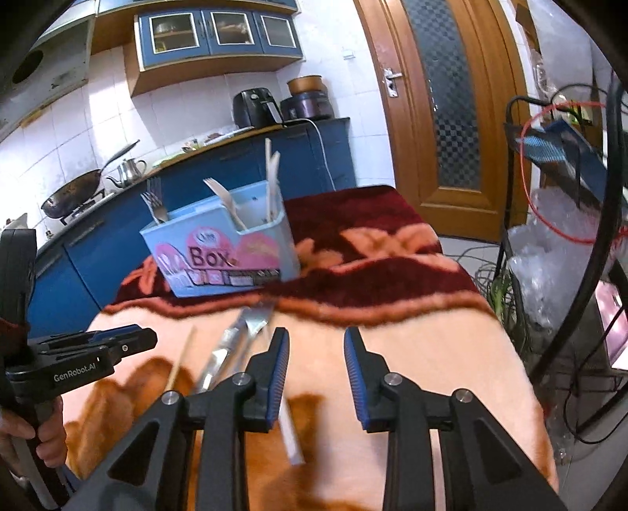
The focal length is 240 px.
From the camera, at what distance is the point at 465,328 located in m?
0.16

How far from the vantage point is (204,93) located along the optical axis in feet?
3.47

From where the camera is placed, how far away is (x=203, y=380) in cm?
17.6

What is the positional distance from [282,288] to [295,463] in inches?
7.29

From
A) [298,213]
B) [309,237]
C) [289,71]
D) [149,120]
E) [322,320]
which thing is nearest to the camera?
[322,320]

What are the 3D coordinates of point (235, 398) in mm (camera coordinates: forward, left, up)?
(68, 26, -41)

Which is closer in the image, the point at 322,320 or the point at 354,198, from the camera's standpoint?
the point at 322,320

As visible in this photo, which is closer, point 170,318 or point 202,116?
point 170,318

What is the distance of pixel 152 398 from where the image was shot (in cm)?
16.5

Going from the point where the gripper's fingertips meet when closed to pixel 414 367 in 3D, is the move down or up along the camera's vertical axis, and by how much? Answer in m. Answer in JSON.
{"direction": "down", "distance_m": 0.030}

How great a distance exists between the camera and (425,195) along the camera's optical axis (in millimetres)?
1274

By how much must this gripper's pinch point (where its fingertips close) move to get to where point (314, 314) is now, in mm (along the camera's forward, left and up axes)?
(91, 1, -2)

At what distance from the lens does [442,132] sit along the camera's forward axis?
1.00 metres

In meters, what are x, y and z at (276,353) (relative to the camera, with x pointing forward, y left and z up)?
(0.098, 0.016, -0.034)

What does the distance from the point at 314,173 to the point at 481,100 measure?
1041 millimetres

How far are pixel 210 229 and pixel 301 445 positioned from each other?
0.22m

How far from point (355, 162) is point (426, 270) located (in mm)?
1496

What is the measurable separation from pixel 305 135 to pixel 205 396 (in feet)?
4.29

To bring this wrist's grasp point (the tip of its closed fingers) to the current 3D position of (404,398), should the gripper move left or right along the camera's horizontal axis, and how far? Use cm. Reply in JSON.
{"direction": "right", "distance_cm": 2.7}

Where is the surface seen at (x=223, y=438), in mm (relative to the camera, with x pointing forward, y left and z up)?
(51, 25, -45)

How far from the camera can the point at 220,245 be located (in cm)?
25.2

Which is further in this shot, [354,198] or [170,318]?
[354,198]

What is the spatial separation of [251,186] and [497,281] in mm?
625

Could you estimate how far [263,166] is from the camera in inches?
39.05

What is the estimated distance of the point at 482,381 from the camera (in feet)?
0.40

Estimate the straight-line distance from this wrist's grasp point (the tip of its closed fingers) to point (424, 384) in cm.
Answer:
8.3

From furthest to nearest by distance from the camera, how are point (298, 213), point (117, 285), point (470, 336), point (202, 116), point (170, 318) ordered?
1. point (202, 116)
2. point (117, 285)
3. point (298, 213)
4. point (170, 318)
5. point (470, 336)
